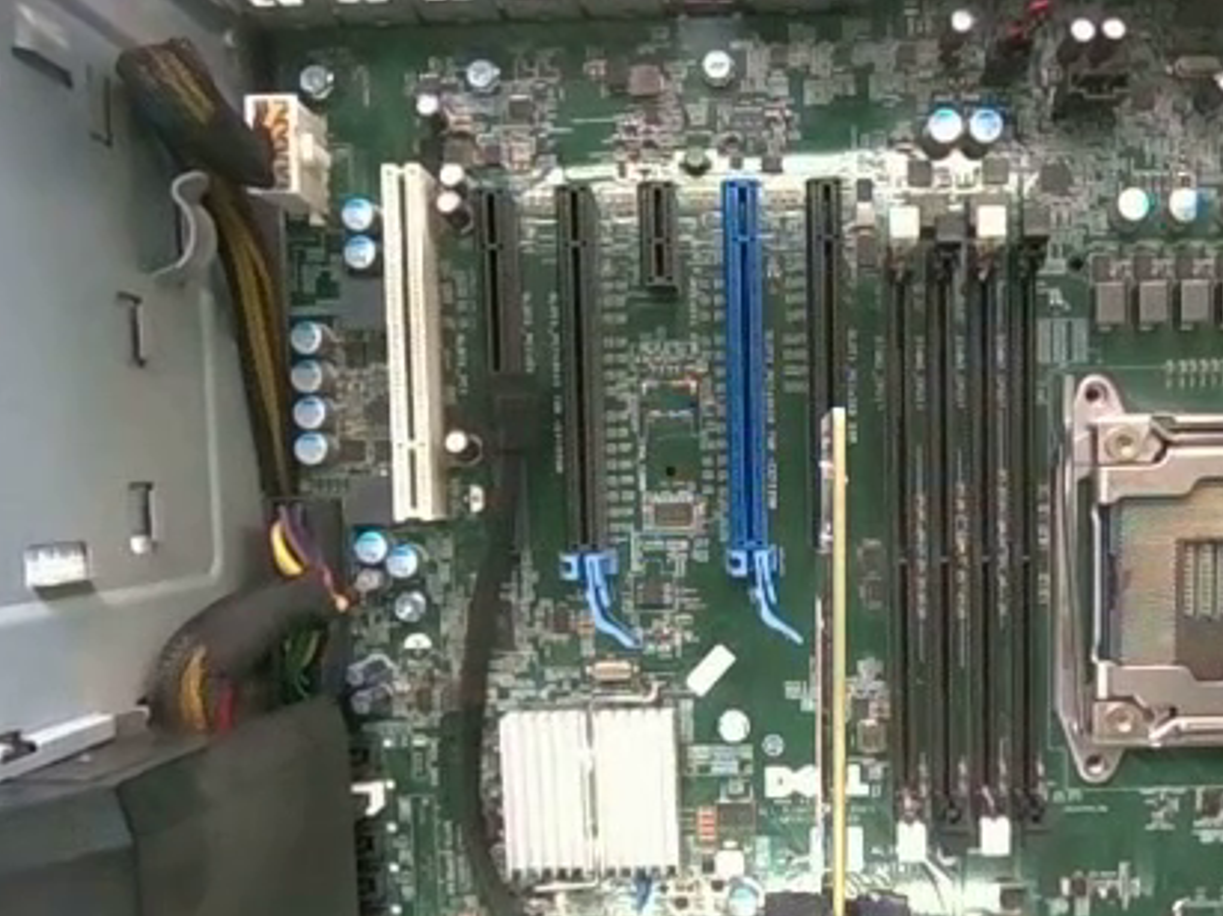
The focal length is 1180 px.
(1) camera frame: the location of the CPU socket at [1200, 524] relative to the heatsink at [593, 777], as left/right, up/down, forward/back distances? Answer in mm.
Solution: 153mm right, then 64mm up, then 4mm back.
(2) From the camera's view, does the heatsink sit to the right or to the left of the motherboard at [1156, 295]?
Solution: Left.
(3) For grasp planning: is the width of the heatsink more than 20mm? Reply YES or NO.
Solution: YES.
(4) Starting from the heatsink, which way in the image do you go to reach the motherboard at [1156, 295]: up or down?
Solution: Up.
